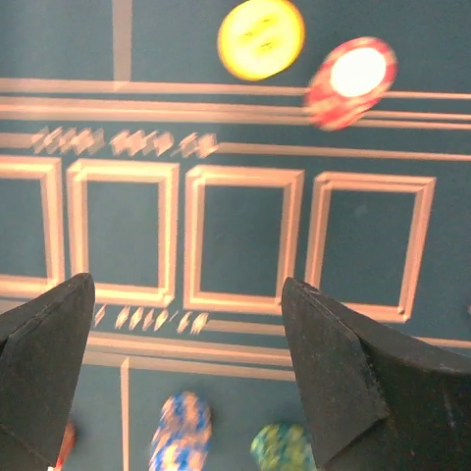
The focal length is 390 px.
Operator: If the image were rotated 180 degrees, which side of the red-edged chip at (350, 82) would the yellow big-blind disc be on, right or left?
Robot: right
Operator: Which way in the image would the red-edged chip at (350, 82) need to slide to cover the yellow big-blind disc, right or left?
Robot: left
